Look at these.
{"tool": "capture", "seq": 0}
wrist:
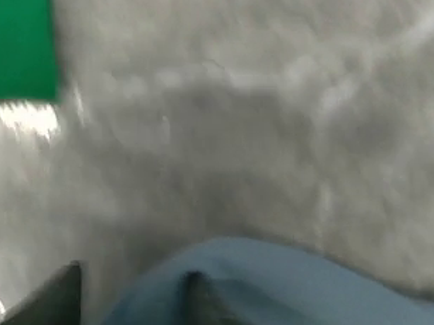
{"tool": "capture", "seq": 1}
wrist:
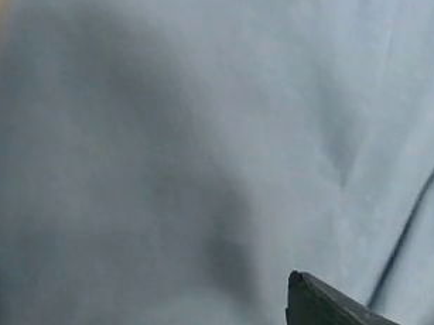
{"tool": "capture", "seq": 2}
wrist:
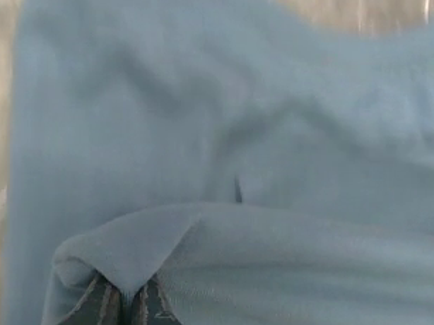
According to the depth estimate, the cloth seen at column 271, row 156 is 10.8 in from the camera.
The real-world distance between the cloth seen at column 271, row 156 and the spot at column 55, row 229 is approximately 4.3 in.
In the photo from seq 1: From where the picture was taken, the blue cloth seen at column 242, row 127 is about 6.9 in away.
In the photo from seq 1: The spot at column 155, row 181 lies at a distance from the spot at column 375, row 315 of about 3.0 in.
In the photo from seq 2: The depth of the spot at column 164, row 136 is 9.8 in.
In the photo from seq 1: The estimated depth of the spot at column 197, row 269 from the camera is 7.1 in.
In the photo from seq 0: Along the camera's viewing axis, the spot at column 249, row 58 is 7.2 in out.
